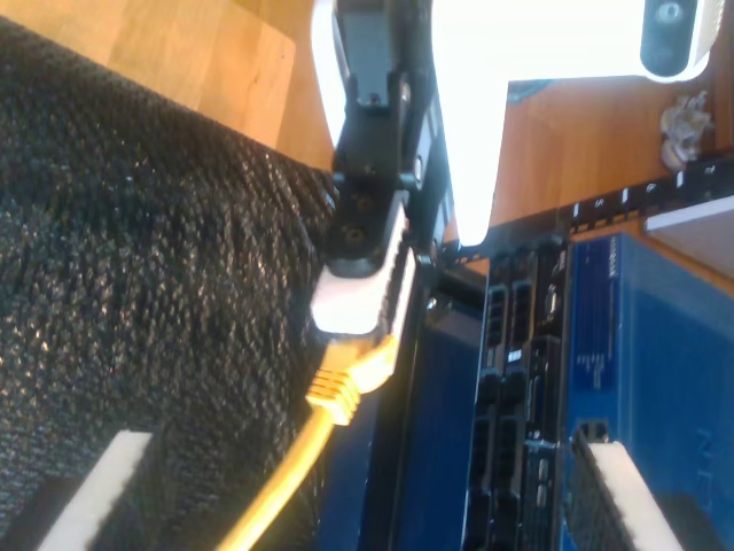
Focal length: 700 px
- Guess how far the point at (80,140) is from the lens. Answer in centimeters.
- Around 49.1 centimeters.
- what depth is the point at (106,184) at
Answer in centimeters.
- It's roughly 50.0 centimeters from the lens.
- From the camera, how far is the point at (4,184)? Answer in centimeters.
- The point at (4,184) sits about 45.7 centimeters away.
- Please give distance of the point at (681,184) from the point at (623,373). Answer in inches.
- My estimate is 5.7 inches.
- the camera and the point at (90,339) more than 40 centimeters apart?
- yes
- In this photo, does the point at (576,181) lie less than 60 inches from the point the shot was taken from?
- no
